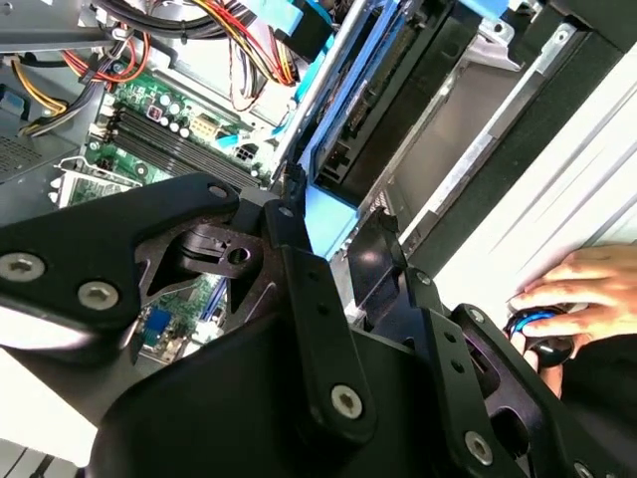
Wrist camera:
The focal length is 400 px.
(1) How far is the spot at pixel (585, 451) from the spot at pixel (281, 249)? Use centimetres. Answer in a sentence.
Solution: I'd say 7.9 centimeters.
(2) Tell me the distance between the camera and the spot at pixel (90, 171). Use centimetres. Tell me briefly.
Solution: Looks like 34.4 centimeters.
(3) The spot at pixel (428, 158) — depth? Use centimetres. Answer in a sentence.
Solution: Its depth is about 29.7 centimeters.
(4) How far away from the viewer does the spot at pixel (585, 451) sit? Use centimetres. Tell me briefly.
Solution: Looks like 8.4 centimeters.
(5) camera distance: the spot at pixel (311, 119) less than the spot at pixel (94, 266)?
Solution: No.
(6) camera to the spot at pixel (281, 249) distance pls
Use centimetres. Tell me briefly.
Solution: Somewhere near 9.4 centimeters.
